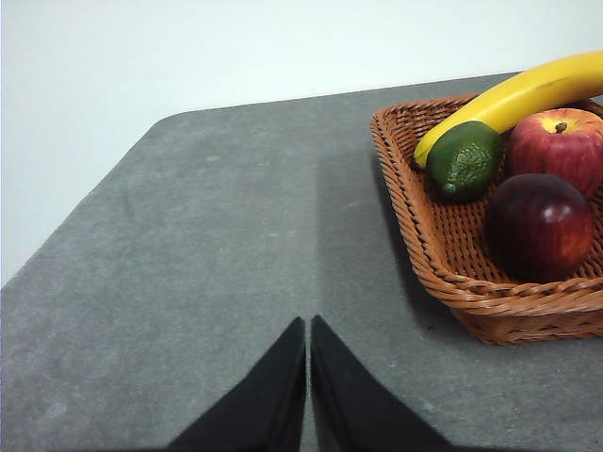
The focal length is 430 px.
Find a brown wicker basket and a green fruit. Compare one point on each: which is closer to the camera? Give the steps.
Brown wicker basket: at (503, 310), depth ≈ 20.0 cm
Green fruit: at (464, 159), depth ≈ 33.5 cm
Compare the depths: 20.0 < 33.5
Closer: brown wicker basket
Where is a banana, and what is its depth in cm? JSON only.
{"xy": [570, 79], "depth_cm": 36.0}
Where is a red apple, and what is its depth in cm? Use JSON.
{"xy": [558, 141], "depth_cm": 30.0}
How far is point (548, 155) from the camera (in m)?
0.299
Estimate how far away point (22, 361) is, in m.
0.288
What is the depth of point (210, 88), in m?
0.701
